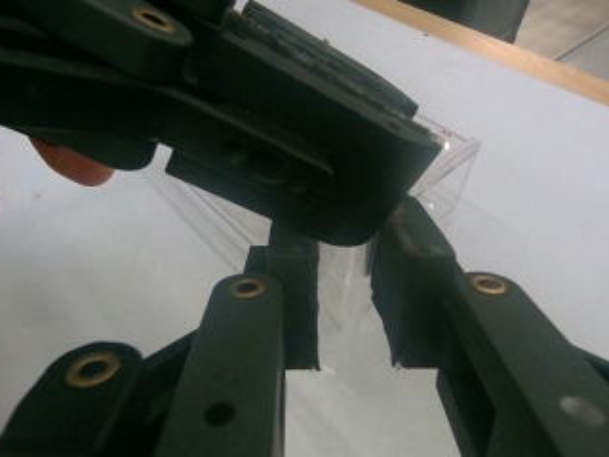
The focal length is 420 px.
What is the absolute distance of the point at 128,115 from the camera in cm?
7.4

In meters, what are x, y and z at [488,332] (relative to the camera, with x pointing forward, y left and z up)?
(0.061, -0.027, -0.015)

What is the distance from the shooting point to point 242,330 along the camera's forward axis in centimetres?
6.3

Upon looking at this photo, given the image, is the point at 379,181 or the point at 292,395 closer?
the point at 379,181

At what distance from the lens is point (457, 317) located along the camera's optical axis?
2.81 inches

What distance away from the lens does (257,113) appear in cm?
8.0

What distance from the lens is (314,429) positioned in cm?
17.0

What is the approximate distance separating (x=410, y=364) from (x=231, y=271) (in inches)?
5.96

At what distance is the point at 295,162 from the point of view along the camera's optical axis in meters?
0.081

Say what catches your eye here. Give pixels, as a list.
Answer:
- tube [341,277]

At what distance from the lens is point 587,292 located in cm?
21.9

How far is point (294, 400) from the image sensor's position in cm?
17.8

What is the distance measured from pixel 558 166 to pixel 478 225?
0.315ft

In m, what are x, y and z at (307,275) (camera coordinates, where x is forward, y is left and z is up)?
(0.078, -0.001, -0.009)

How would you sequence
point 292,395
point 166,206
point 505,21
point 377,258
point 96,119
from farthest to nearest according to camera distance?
point 505,21 → point 166,206 → point 292,395 → point 377,258 → point 96,119

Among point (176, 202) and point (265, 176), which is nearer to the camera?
point (265, 176)

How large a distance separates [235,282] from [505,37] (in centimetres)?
212.1

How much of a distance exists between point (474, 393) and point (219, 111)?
0.219 feet
